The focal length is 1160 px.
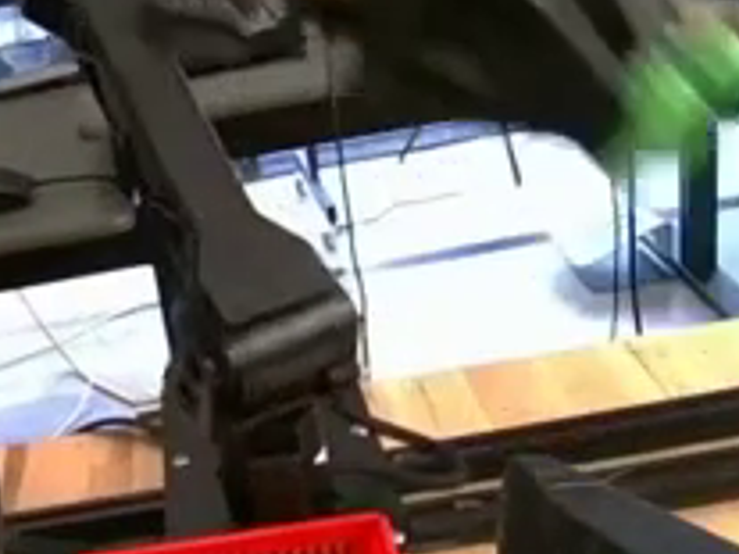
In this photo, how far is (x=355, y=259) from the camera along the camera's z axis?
3.09 metres

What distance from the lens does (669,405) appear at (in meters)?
0.69

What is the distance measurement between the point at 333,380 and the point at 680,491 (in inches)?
7.69

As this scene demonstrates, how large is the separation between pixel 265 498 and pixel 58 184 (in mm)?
562

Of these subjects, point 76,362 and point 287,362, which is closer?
point 287,362

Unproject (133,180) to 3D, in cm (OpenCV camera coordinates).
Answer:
(-12.4, -5.0, 59.4)

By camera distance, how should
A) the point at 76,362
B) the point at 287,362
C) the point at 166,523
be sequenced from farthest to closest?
the point at 76,362 → the point at 166,523 → the point at 287,362

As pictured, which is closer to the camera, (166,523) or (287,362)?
(287,362)

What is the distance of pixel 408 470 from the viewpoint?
651mm

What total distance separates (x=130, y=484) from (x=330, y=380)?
0.636 ft

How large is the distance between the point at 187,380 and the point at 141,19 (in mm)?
187

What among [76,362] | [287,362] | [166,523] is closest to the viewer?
[287,362]

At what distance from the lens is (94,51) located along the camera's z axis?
0.59 meters

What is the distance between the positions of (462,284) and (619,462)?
2232mm

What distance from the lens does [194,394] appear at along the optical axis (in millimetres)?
558

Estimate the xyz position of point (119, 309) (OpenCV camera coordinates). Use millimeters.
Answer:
(-638, 82, 2872)

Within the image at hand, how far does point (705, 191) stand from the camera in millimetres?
2765

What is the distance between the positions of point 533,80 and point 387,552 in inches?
12.57

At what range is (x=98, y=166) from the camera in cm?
107.7

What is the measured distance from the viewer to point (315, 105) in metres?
0.96

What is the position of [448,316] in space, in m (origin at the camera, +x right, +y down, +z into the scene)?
(0.165, 0.092, 2.734)

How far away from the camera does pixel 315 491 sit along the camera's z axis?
0.59 meters
